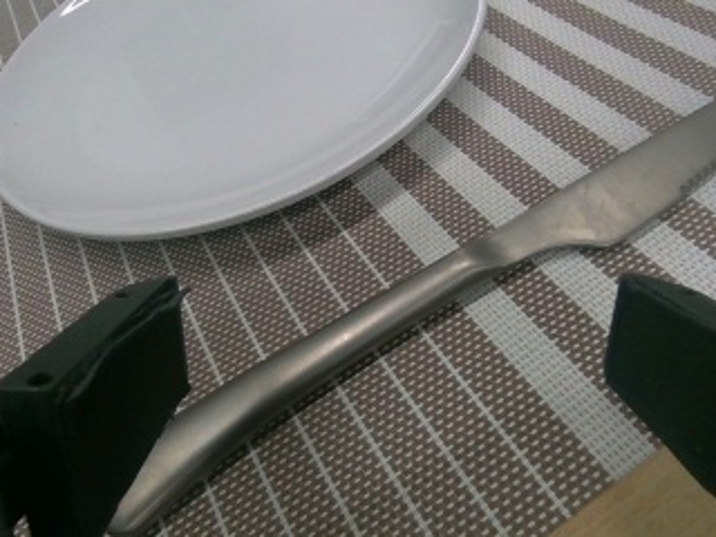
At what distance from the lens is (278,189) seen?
13.7cm

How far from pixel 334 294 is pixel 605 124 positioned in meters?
0.098

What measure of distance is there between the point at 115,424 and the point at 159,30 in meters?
0.211

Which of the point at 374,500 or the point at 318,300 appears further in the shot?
the point at 318,300

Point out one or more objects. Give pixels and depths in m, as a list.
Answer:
- plate [229,101]: 0.185 m
- knife [453,274]: 0.128 m
- striped placemat [381,424]: 0.114 m

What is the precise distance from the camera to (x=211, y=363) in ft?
0.430

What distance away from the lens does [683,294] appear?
0.252ft

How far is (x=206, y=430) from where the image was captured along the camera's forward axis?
0.379ft

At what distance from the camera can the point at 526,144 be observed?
0.151 meters

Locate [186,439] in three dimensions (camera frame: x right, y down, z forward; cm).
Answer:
(-4.1, 4.1, 11.5)

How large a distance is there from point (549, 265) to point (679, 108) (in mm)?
70

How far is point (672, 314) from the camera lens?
73mm

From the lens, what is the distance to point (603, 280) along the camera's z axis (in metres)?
0.123

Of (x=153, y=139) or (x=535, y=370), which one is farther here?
(x=153, y=139)

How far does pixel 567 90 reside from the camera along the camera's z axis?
160mm

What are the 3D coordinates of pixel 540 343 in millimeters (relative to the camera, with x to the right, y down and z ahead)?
(44, 18, 117)

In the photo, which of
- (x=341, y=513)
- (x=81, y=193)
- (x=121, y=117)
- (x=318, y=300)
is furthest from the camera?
(x=121, y=117)

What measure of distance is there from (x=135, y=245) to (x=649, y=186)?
0.157 m
